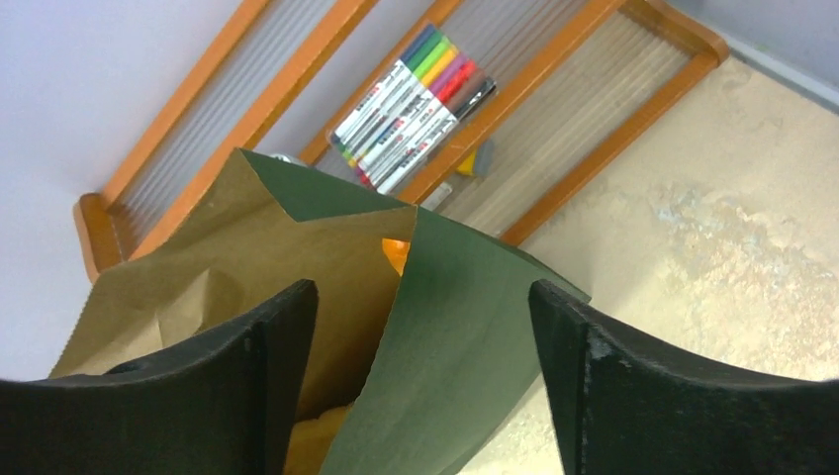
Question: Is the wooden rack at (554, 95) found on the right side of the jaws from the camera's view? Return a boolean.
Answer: true

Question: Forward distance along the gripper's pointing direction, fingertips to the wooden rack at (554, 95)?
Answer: Roughly 36.0 centimeters.

